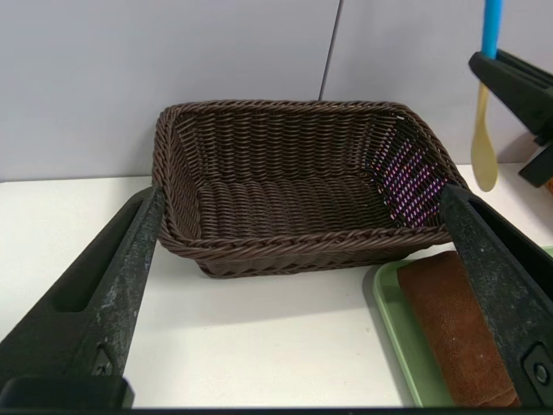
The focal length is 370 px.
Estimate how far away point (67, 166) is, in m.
0.45
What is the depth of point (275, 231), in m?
0.42
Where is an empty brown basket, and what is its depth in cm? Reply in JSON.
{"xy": [302, 241], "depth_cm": 30.8}
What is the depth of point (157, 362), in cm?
32.4
